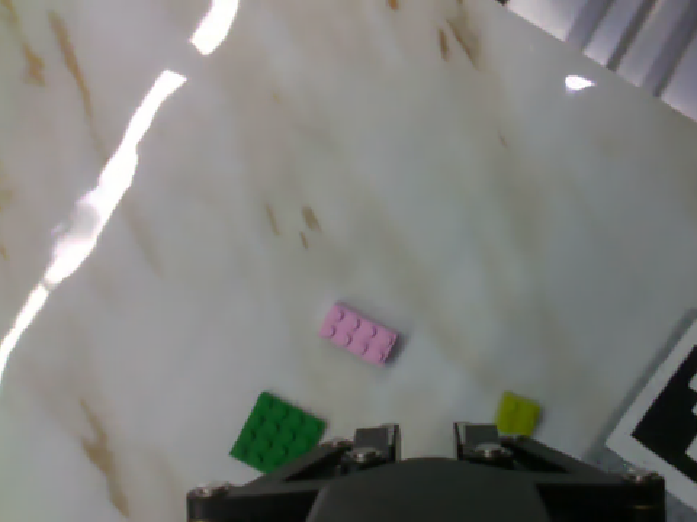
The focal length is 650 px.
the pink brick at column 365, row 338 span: 3.2 cm
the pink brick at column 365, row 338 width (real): 1.5 cm
